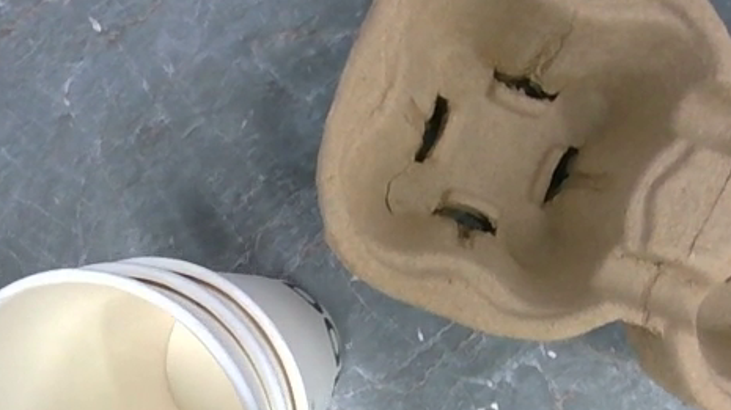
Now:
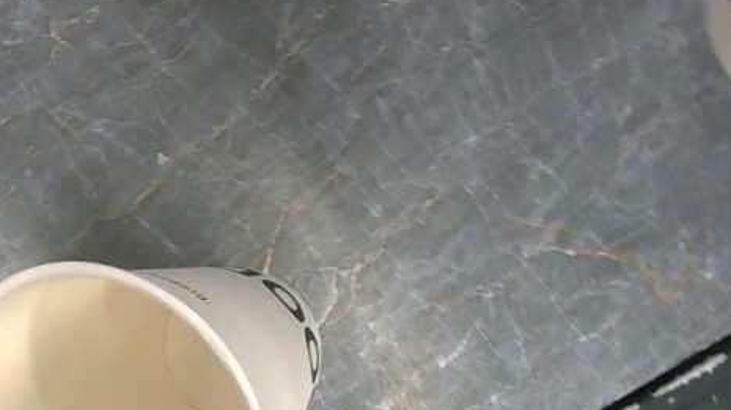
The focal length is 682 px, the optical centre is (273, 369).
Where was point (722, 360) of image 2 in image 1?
out of view
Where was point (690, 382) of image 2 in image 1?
out of view
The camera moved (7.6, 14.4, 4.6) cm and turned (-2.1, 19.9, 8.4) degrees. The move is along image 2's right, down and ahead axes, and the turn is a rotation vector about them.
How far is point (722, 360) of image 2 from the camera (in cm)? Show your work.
Same point in image 1: out of view, so can't triangulate
Estimated depth ≈ 36.6 cm
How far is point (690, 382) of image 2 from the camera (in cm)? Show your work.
Same point in image 1: out of view, so can't triangulate
Estimated depth ≈ 36.6 cm
